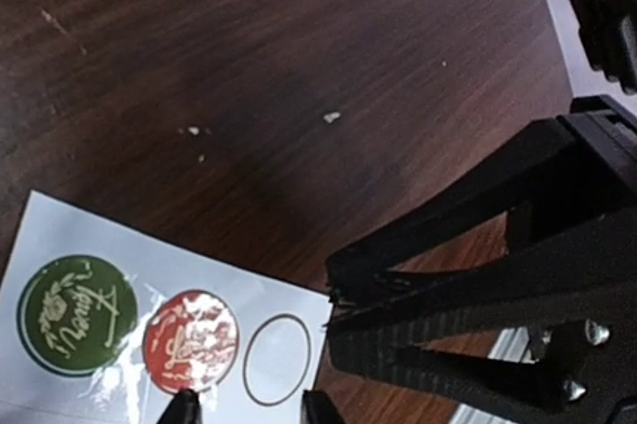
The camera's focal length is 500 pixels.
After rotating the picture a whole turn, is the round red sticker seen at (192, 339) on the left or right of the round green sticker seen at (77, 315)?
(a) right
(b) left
(a)
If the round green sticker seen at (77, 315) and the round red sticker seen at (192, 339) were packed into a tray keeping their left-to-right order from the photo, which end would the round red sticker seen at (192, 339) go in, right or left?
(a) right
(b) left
(a)
